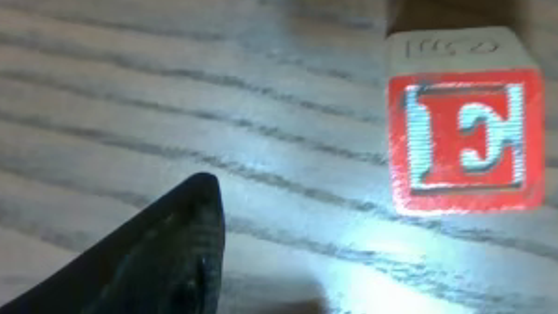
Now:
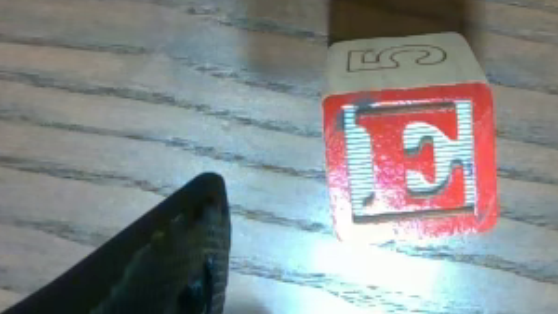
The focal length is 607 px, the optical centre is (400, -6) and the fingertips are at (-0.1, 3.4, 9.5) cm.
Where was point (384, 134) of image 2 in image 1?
[442, 113]
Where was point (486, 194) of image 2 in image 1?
[534, 172]
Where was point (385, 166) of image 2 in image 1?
[442, 143]
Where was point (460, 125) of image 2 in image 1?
[512, 107]
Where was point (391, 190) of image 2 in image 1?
[446, 166]
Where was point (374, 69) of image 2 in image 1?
[432, 56]
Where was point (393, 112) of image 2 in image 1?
[451, 93]
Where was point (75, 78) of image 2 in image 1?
[155, 61]
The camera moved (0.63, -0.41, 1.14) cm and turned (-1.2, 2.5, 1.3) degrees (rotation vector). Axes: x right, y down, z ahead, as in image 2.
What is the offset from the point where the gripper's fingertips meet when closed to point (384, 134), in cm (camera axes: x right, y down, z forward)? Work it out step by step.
Same point in image 1: (442, 113)
Lens distortion: small
Without the rotation = (442, 113) rotated by (1.2, -2.5, -1.3) degrees = (418, 99)
Disparity in y = 99 - 134 = -35 px
Pixels from centre = 99 - (-6) = 105 px
Depth = (focal length * move down - pixels from centre * move ahead) / disparity = (607 * (-0.41) - 105 * 1.14) / (-35) = (-248.87 - 119.7) / (-35) = -368.57 / (-35) = 10.5 cm
Right of the camera = (x - centre x) * depth / focal length = (384 - 400) * 10.5 / 607 = -0.3 cm
Down from the camera = (y - centre y) * depth / focal length = (134 - (-6)) * 10.5 / 607 = 2.4 cm
From the fingertips = (right, down, depth) - fingertips = (-0.3, 2.4, 10.5) - (-0.1, 3.4, 9.5) = (-0.2, -1.0, 1.0) cm
Is that point where the fingertips would close? maybe
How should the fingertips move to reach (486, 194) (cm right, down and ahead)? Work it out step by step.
Same point in image 1: (534, 172)
Lens distortion: small
Without the rotation = (534, 172) rotated by (1.2, -2.5, -1.3) degrees = (510, 154)
Disparity in y = 154 - 194 = -40 px
Pixels from centre = 154 - (-6) = 160 px
Depth = (focal length * move down - pixels from centre * move ahead) / disparity = (607 * (-0.41) - 160 * 1.14) / (-40) = (-248.87 - 182.4) / (-40) = -431.27 / (-40) = 10.8 cm
Right of the camera = (x - centre x) * depth / focal length = (486 - 400) * 10.8 / 607 = 1.5 cm
Down from the camera = (y - centre y) * depth / focal length = (194 - (-6)) * 10.8 / 607 = 3.6 cm
From the fingertips = (right, down, depth) - fingertips = (1.5, 3.6, 10.8) - (-0.1, 3.4, 9.5) = (1.6, 0.2, 1.3) cm
Is that point where the fingertips would close? maybe
